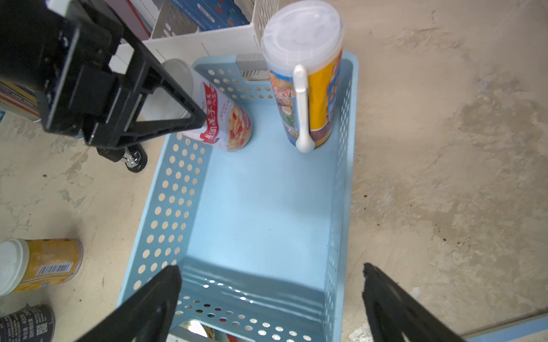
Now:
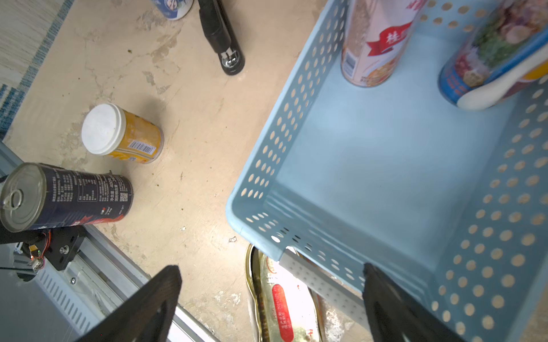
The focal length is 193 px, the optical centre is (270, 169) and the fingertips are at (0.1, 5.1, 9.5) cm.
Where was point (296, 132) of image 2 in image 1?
[194, 206]
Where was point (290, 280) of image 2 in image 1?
out of view
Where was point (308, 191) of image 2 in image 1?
[216, 256]
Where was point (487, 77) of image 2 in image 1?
[297, 132]
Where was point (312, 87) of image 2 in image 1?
[193, 168]
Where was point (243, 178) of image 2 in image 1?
[129, 274]
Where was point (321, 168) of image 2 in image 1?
[222, 230]
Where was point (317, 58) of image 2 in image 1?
[184, 149]
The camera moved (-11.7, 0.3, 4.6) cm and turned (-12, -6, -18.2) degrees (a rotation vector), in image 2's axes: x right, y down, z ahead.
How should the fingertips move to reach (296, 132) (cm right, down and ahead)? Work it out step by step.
Match in image 1: (194, 206)
Lens distortion: small
With the camera's turn undone = (194, 206) rotated by (12, 6, 18.2) degrees = (215, 144)
Disparity in x = 215 - 296 = -81 px
Pixels from centre = 215 - 270 = -55 px
Depth = (focal length × move right - pixels from centre × move ahead) / disparity = (193 × (-11.7) - (-55) × 4.6) / (-81) = (-2258.1 - (-253)) / (-81) = -2005.1 / (-81) = 24.8 cm
Right of the camera ≈ 3.3 cm
Down from the camera ≈ -4.5 cm
Offset = (right, down, depth) - fingertips = (3.3, -4.5, 24.8) - (0.1, 5.1, 9.5) = (3.2, -9.6, 15.3) cm
Between the fingers? no
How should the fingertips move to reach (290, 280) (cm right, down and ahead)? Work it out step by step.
Match in image 1: out of view, so can't triangulate
Estimated depth ≈ 19.8 cm
Right of the camera ≈ 2.1 cm
Down from the camera ≈ 10.6 cm
Offset = (right, down, depth) - fingertips = (2.1, 10.6, 19.8) - (0.1, 5.1, 9.5) = (2.0, 5.5, 10.3) cm
Between the fingers? no
